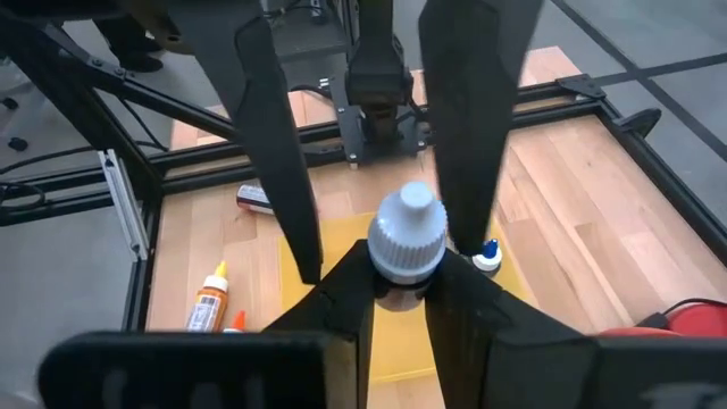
Pushing the white cap @ <407, 227> in a straight line until it touches the small bottle @ <210, 305>: which way does the white cap @ <407, 227> travel in the camera's view, left or right?
A. right
B. left
B.
In the camera's image, would moving the white cap @ <407, 227> straight to the left head it toward the small bottle @ <210, 305>?
A. yes
B. no
A.
